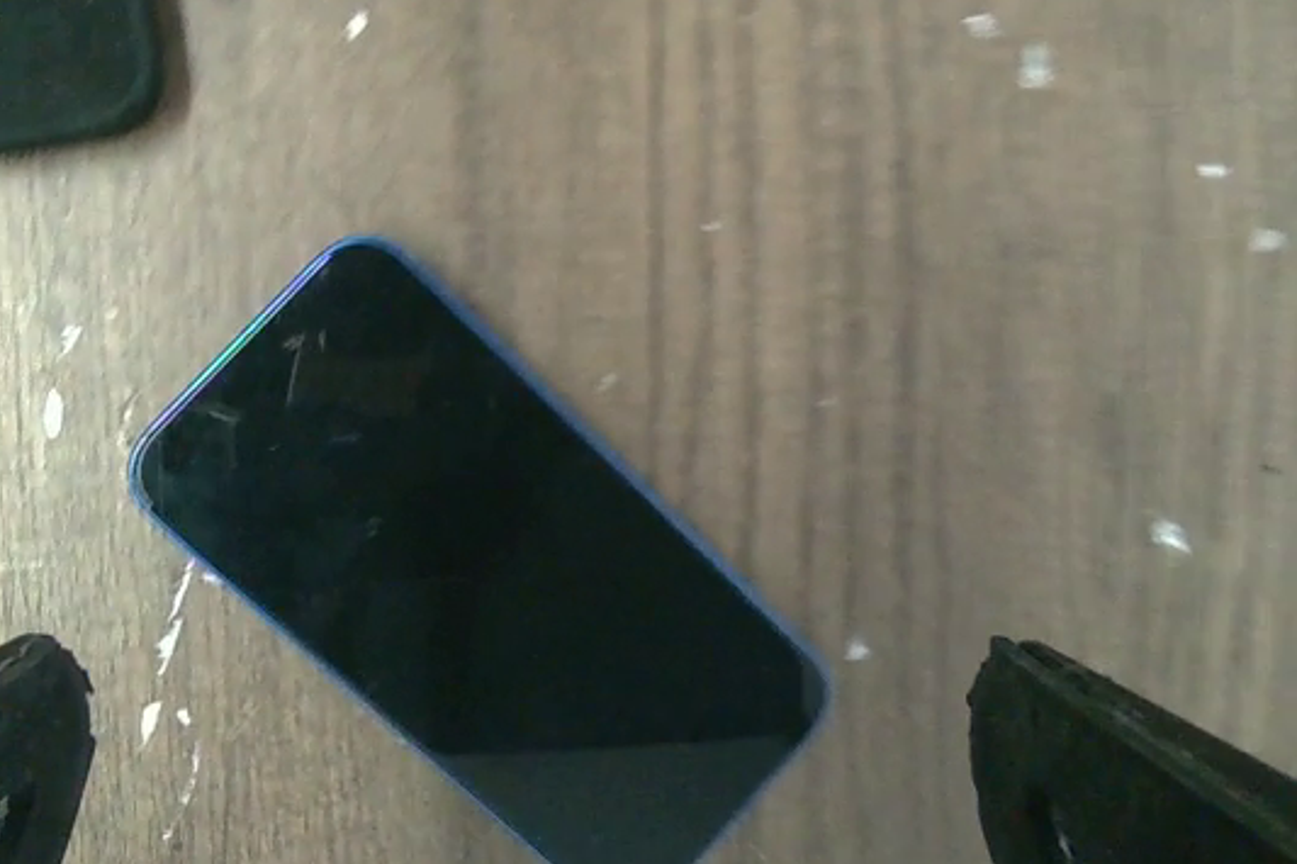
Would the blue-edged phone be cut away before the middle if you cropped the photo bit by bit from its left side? Yes
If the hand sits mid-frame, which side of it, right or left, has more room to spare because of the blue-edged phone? Right
